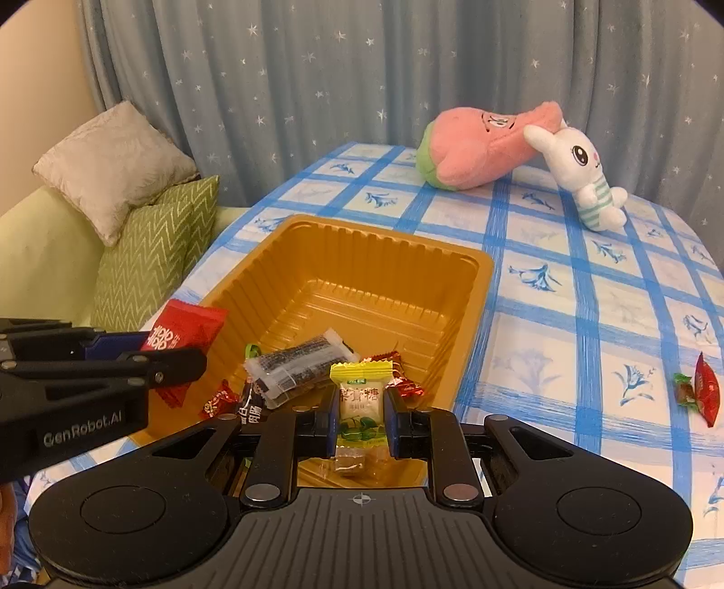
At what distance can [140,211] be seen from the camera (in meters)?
0.764

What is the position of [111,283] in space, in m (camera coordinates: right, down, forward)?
(-0.680, -0.081, 0.742)

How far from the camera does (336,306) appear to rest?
1.109 feet

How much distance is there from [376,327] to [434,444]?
0.240 metres

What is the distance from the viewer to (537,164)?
567 mm

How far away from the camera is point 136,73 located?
739 millimetres

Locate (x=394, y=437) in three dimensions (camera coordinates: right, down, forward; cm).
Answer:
(1.0, 3.7, 9.6)

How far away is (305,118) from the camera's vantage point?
751mm

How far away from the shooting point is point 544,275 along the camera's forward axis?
0.346 metres

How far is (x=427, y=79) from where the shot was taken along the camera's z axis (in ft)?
1.907

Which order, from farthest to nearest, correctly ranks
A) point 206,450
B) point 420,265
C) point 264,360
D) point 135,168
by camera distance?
point 135,168 > point 420,265 > point 264,360 > point 206,450

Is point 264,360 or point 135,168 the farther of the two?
point 135,168

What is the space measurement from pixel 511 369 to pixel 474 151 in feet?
1.007

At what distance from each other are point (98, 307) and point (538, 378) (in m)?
1.043

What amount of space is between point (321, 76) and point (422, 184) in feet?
1.357

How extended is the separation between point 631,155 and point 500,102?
1.036ft

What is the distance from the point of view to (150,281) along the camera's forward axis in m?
0.714

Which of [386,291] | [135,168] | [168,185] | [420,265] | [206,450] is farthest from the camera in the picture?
[168,185]

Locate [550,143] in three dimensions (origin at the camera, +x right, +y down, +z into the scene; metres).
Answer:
(0.253, -0.226, 0.358)

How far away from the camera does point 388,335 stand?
1.010 ft

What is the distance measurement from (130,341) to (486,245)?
1.247 ft

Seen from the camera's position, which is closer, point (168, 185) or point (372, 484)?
point (372, 484)

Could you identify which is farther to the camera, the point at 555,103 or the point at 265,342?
the point at 555,103
